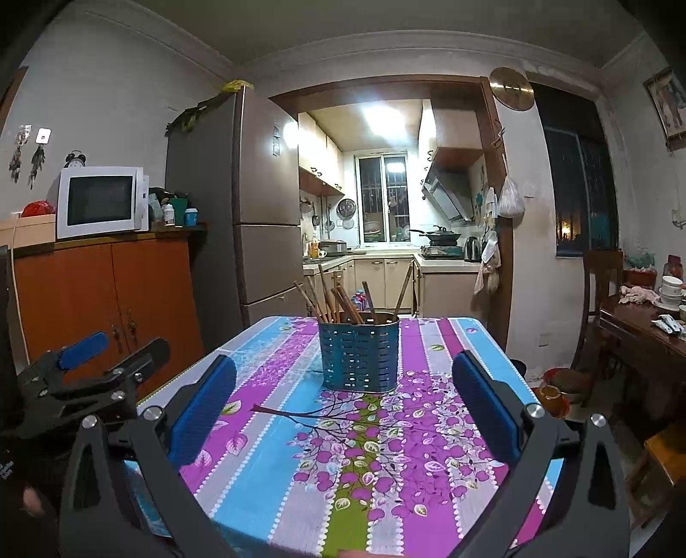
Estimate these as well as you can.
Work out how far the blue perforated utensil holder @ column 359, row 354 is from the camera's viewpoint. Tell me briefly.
About 45.8 centimeters.
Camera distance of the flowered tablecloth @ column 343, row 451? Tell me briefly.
About 32.0 centimeters.
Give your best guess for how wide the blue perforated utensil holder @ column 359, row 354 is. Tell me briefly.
About 14.1 centimeters across.
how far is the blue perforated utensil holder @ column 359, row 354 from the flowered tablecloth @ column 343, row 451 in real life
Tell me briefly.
approx 18.0 centimeters
